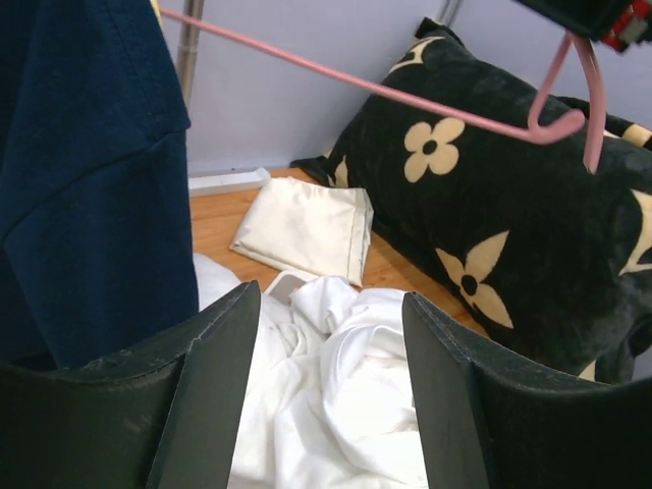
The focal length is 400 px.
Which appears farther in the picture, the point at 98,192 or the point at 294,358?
the point at 294,358

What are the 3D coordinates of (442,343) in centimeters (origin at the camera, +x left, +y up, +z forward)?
(-2.6, -2.3, 9.4)

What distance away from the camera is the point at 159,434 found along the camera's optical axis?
66 mm

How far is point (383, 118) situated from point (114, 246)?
61.4 centimetres

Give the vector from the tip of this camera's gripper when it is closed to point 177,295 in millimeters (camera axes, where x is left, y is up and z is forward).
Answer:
(69, -3, 29)

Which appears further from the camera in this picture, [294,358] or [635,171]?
[635,171]

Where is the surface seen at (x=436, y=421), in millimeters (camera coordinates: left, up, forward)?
(-26, -43, 98)

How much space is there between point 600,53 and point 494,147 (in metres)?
0.285

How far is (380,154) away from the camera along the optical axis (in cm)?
69.3

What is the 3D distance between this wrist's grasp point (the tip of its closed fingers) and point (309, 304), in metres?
0.171

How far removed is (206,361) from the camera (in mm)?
88

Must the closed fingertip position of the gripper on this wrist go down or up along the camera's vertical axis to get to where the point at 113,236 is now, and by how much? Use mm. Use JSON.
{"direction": "up", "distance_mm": 23}

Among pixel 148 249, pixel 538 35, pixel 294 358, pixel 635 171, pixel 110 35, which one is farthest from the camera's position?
pixel 538 35

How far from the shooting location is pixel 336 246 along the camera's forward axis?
2.189 ft

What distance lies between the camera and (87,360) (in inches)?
7.41

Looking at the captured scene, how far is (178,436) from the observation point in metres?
0.073

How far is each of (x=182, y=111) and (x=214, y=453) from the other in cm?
12.7

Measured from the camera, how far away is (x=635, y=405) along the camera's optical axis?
39mm

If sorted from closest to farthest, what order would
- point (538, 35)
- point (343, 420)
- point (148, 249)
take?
point (148, 249) < point (343, 420) < point (538, 35)

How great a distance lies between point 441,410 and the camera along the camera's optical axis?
0.094m

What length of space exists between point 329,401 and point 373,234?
1.731 ft

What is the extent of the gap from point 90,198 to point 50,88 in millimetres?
40

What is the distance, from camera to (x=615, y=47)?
18.3 cm

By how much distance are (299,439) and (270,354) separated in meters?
0.065

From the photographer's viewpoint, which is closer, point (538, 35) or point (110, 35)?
point (110, 35)

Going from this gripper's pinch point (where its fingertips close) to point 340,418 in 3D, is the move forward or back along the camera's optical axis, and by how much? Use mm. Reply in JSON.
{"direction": "forward", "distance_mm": 92}

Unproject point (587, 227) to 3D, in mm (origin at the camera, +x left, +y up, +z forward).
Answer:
(-315, 25, 487)
